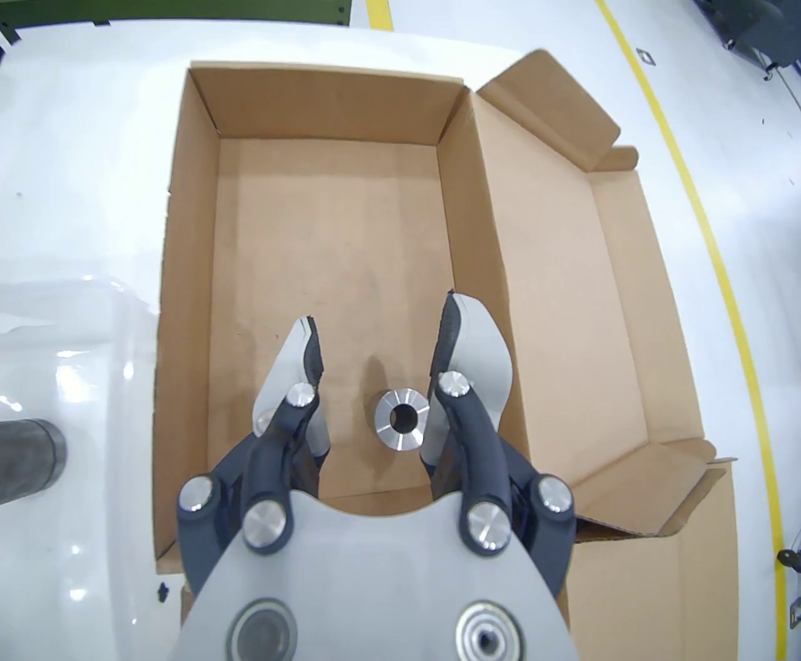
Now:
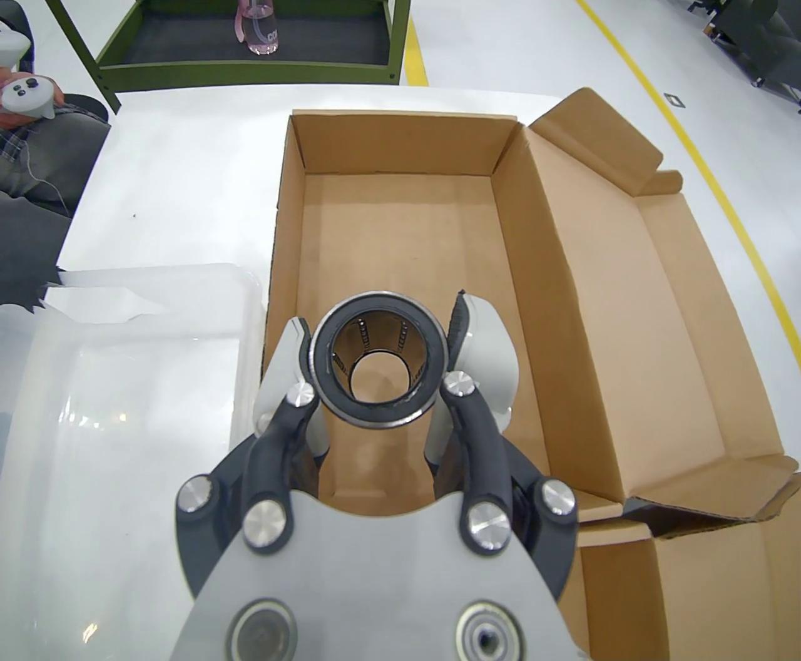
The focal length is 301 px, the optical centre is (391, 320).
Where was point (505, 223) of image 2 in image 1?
[448, 203]
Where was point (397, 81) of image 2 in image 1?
[346, 17]
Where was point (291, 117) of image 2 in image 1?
[190, 71]
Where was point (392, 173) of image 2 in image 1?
[323, 139]
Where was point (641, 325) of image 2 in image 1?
[576, 319]
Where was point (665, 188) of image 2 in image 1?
[620, 164]
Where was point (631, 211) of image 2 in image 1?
[583, 189]
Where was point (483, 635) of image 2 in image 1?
on the gripper
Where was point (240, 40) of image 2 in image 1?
out of view
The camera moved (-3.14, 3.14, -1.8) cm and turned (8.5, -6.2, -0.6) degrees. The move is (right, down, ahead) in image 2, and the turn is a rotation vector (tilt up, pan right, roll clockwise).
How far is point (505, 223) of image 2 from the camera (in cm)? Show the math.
Same point in image 1: (448, 203)
Lens distortion: small
With the camera's turn undone = (448, 203) rotated by (-8.5, 6.2, 0.6) degrees = (480, 250)
Shift in y = 250 - 223 = 27 px
Pixels from centre = 250 - 320 = -70 px
Depth = (focal length · move down - pixels from centre · move ahead) / shift = (301 · 3.14 - (-70) · (-1.8)) / 27 = (945.14 - 126) / 27 = 819.14 / 27 = 30.3 cm
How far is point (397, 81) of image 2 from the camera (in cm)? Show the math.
Same point in image 1: (346, 17)
Lens distortion: too large to triangulate
Depth by eye ≈ 64.0 cm
